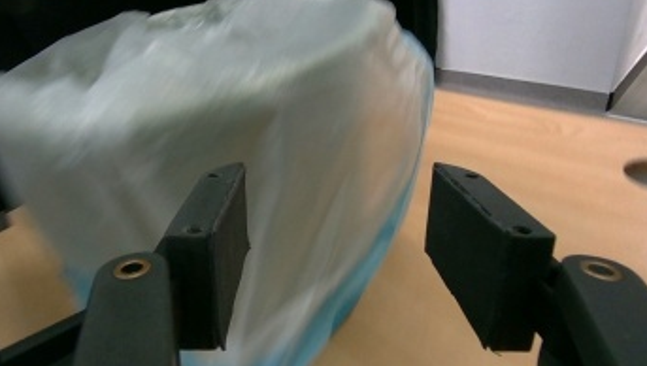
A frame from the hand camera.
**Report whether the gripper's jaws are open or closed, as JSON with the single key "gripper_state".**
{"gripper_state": "open"}

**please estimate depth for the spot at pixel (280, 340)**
about 18.4 centimeters

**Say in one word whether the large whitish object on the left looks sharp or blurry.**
Blurry

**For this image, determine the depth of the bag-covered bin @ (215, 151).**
about 15.1 centimeters

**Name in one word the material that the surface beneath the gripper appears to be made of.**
Wood

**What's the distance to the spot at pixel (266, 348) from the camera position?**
about 18.3 centimeters

